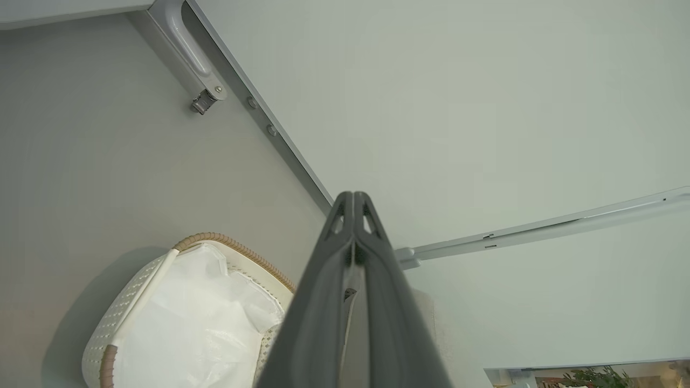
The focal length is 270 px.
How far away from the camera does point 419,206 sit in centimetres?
80.5

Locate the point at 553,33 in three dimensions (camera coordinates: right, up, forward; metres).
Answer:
(0.392, 0.289, 0.481)

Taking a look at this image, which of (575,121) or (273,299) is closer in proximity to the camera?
(273,299)

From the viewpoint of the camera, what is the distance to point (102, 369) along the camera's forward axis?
9.34 inches

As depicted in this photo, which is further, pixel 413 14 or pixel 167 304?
pixel 413 14

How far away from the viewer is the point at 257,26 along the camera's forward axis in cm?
58.1

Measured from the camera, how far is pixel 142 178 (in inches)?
17.90

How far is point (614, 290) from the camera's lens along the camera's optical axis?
85.8 cm

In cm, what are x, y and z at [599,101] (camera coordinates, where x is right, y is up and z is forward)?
(53.2, 17.8, 53.3)

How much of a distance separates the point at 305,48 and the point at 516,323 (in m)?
1.29

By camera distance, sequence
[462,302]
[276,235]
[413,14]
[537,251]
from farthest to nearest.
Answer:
1. [462,302]
2. [537,251]
3. [276,235]
4. [413,14]

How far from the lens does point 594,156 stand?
0.61 metres

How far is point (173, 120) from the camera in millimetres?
539

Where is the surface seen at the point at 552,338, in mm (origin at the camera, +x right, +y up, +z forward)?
(887, -655, 1091)

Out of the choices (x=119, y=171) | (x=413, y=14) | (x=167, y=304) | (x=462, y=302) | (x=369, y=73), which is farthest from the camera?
(x=462, y=302)

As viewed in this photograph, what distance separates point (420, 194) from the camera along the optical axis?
77.5 centimetres

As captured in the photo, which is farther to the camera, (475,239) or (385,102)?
(475,239)

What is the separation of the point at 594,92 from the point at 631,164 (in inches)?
9.08

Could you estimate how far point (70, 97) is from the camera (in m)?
0.39

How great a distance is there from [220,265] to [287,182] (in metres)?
0.39

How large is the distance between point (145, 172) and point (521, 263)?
1067mm

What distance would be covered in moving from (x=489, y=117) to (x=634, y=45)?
0.28 meters

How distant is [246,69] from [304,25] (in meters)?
0.19
